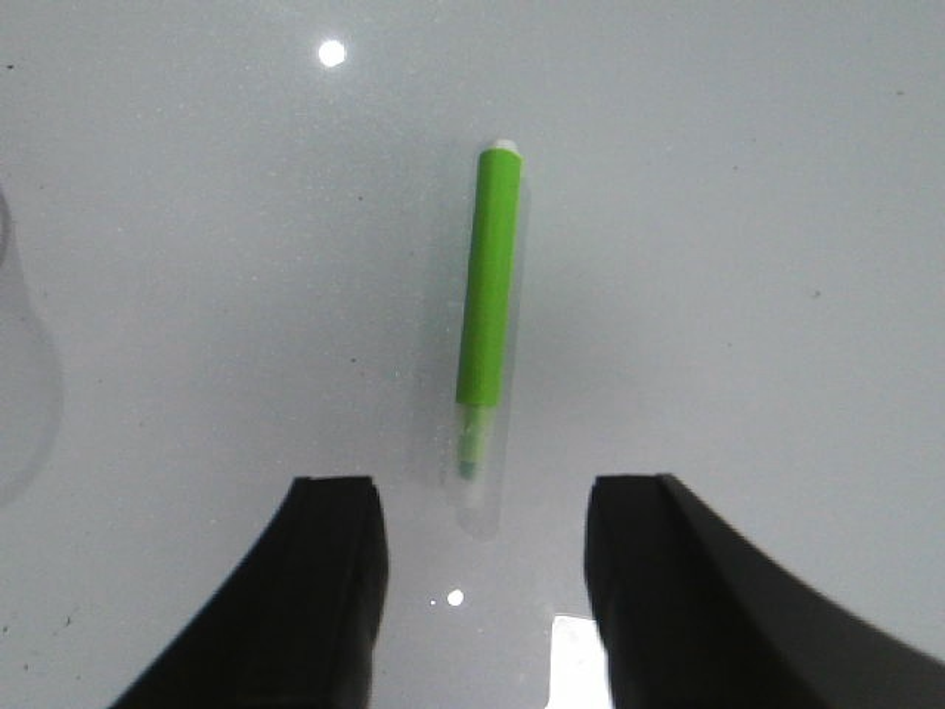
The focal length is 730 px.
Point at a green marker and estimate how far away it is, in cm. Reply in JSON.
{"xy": [499, 161], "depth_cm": 26.4}
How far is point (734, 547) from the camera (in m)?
0.088
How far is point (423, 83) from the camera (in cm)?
28.4
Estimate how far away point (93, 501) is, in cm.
26.6
